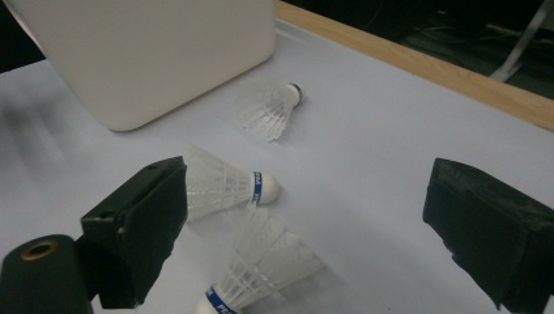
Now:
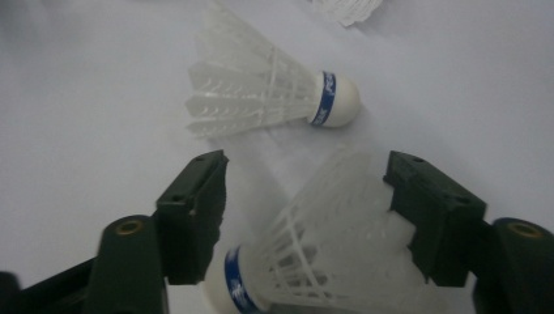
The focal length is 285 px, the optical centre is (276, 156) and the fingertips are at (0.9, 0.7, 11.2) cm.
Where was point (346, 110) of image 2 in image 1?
[270, 192]
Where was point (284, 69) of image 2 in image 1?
[231, 174]
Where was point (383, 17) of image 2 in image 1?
[290, 133]
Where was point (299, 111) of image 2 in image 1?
[243, 197]
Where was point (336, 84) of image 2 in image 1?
[262, 178]
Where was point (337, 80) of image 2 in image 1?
[262, 175]
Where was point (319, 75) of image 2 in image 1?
[252, 174]
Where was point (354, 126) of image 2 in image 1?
[279, 201]
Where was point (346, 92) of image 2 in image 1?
[268, 181]
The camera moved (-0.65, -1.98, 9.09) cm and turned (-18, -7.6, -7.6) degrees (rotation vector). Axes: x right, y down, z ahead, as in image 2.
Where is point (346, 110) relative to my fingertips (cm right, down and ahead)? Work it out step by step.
Match in image 1: (270, 192)
Lens distortion: small
Without the rotation = (270, 192) rotated by (18, 7.6, 7.6) degrees = (310, 103)
Shift in x = 310 - 346 = -36 px
Pixels from centre = 310 - 276 = 34 px
Depth = (focal length * move right - pixels from centre * move ahead) / shift = (285 * (-0.65) - 34 * 9.09) / (-36) = (-185.25 - 309.06) / (-36) = -494.31 / (-36) = 13.7 cm
Right of the camera = (x - centre x) * depth / focal length = (346 - 276) * 13.7 / 285 = 3.4 cm
Down from the camera = (y - centre y) * depth / focal length = (110 - 156) * 13.7 / 285 = -2.2 cm
Offset = (right, down, depth) - fingertips = (3.4, -2.2, 13.7) - (0.9, 0.7, 11.2) = (2.5, -2.9, 2.5) cm
Between the fingers? no
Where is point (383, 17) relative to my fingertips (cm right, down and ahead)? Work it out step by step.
Match in image 1: (290, 133)
Lens distortion: small
Without the rotation = (290, 133) rotated by (18, 7.6, 7.6) degrees = (341, 41)
Shift in x = 341 - 383 = -42 px
Pixels from centre = 341 - 276 = 65 px
Depth = (focal length * move right - pixels from centre * move ahead) / shift = (285 * (-0.65) - 65 * 9.09) / (-42) = (-185.25 - 590.85) / (-42) = -776.1 / (-42) = 18.5 cm
Right of the camera = (x - centre x) * depth / focal length = (383 - 276) * 18.5 / 285 = 6.9 cm
Down from the camera = (y - centre y) * depth / focal length = (17 - 156) * 18.5 / 285 = -9.0 cm
Offset = (right, down, depth) - fingertips = (6.9, -9.0, 18.5) - (0.9, 0.7, 11.2) = (6.0, -9.7, 7.3) cm
Between the fingers? no
